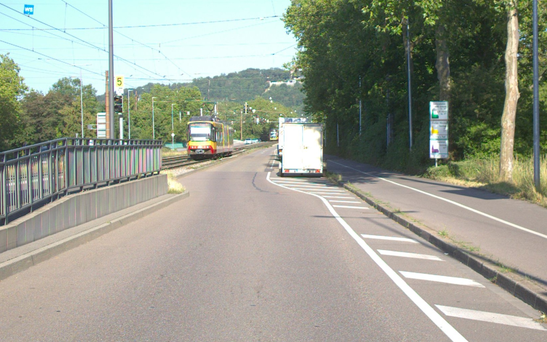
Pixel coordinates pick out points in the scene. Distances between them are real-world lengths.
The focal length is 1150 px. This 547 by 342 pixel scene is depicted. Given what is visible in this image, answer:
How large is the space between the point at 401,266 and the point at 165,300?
4491mm

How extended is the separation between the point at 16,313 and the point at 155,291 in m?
1.98

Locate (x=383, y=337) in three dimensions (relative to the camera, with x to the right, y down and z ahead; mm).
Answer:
(896, 1348, 9412)

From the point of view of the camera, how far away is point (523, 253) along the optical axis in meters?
15.7

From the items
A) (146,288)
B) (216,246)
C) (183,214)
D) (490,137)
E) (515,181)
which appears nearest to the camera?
(146,288)

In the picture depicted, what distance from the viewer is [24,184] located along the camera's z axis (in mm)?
15880

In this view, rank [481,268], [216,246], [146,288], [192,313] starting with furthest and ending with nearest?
[216,246]
[481,268]
[146,288]
[192,313]

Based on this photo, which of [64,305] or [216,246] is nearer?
[64,305]

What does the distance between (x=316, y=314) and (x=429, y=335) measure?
1.41m

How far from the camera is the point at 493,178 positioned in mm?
38259

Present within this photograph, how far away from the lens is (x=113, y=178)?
2298 centimetres

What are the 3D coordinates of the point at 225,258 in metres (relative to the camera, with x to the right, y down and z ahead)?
(-0.65, 1.18, 15.64)

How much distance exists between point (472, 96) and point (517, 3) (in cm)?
1023

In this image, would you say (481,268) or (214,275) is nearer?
(214,275)

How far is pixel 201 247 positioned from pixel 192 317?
6881 millimetres

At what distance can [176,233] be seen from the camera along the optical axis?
20.0 meters

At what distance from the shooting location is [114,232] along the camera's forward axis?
64.1 feet

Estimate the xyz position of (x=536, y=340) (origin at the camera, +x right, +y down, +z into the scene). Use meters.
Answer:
(2.11, 1.35, 9.27)

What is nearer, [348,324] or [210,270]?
[348,324]

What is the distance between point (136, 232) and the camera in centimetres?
1965

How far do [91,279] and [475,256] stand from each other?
5273 millimetres

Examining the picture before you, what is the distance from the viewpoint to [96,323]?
9.91 meters

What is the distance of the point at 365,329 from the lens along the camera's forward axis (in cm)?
984
